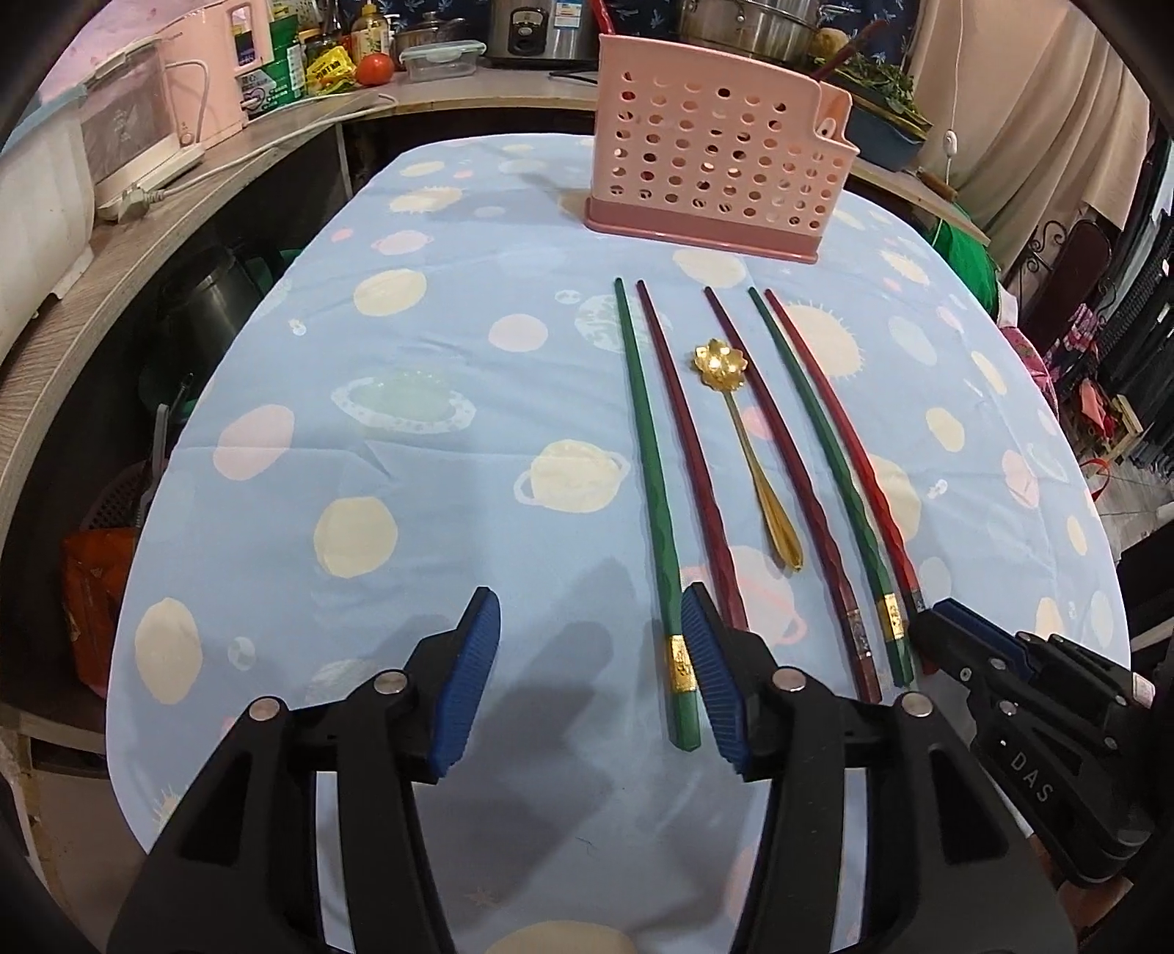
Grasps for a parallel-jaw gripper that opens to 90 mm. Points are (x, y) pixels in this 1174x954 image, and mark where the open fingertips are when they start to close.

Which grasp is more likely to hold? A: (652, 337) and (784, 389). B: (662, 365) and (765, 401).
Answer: A

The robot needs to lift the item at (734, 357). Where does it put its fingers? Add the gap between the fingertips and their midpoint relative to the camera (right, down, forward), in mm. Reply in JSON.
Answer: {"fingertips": [[696, 333], [747, 401]], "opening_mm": 50, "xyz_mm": [66, -55, 213]}

